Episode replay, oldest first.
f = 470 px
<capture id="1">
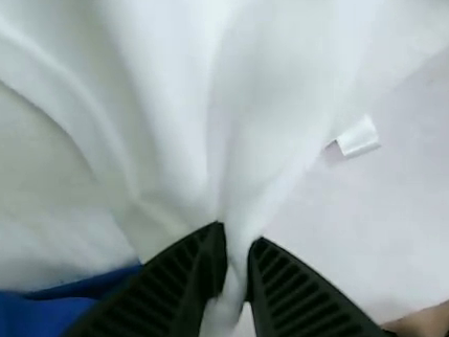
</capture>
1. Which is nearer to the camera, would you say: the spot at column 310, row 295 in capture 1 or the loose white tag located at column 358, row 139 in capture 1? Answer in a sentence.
That would be the spot at column 310, row 295 in capture 1.
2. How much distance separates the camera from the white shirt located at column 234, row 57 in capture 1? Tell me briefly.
Somewhere near 0.135 m.
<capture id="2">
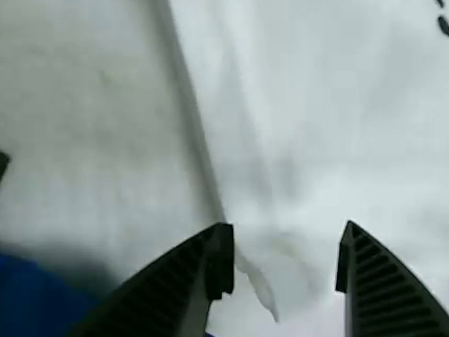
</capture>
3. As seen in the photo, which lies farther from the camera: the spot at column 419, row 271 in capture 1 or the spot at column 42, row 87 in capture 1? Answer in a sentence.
The spot at column 419, row 271 in capture 1 is further away.
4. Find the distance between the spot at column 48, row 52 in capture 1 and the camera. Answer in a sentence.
I'd say 0.137 m.
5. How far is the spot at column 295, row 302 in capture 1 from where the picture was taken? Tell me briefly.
Somewhere near 0.102 m.
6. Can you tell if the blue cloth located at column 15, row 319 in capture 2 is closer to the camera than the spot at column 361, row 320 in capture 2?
no
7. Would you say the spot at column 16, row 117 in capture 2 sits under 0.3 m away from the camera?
yes
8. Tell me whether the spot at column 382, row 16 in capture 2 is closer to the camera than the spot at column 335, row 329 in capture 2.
yes
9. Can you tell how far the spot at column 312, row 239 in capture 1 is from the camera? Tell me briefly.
Roughly 0.189 m from the viewpoint.
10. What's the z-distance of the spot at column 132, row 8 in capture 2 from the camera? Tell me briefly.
Estimated at 0.127 m.
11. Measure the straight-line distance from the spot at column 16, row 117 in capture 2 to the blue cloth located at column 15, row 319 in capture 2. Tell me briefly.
Looks like 0.057 m.
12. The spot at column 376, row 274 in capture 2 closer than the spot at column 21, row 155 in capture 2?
yes
